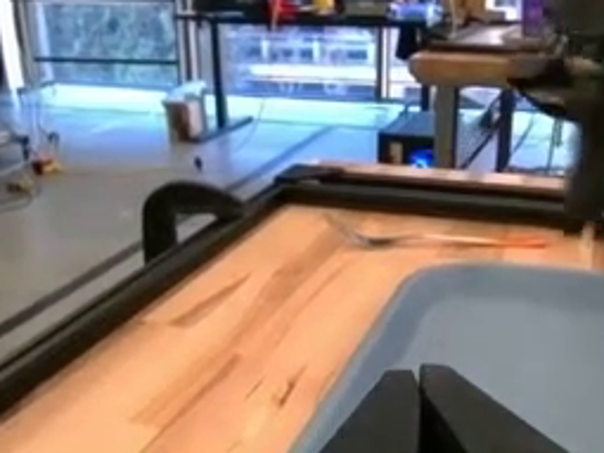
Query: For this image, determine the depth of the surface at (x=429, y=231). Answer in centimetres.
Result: Roughly 72.7 centimetres
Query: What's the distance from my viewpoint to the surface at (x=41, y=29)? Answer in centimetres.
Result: Roughly 478.8 centimetres
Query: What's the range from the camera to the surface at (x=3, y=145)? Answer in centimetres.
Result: Roughly 353.1 centimetres
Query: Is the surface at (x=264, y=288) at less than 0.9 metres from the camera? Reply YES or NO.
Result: YES
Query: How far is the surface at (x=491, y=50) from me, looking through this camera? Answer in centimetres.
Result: Roughly 195.7 centimetres
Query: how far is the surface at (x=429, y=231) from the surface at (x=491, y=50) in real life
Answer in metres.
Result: Roughly 1.359 metres
